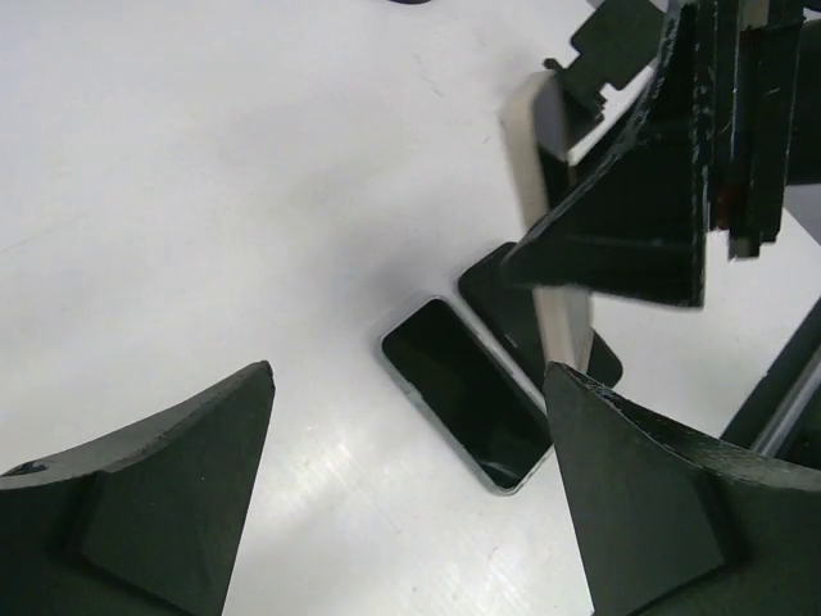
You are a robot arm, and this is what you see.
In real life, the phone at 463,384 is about 14.5 cm long.
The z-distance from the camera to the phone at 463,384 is 37.9 cm.
